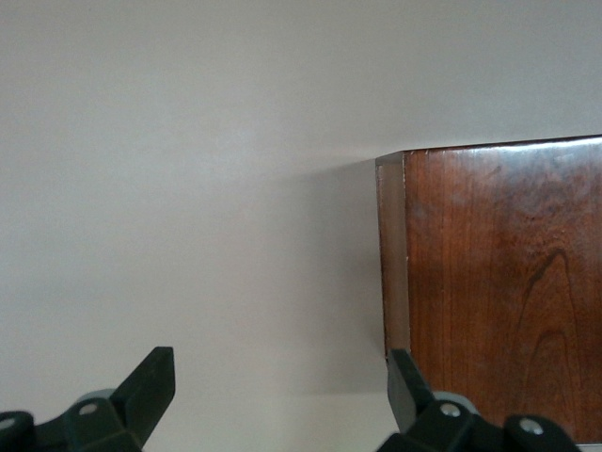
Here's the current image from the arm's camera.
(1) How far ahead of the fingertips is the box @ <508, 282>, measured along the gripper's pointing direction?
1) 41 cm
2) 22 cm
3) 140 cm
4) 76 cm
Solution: 2)
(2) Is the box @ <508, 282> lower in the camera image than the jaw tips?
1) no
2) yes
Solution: 1)
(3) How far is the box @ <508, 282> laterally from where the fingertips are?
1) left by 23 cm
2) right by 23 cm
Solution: 2)
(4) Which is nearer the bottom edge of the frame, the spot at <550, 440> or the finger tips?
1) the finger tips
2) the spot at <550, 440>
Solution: 2)
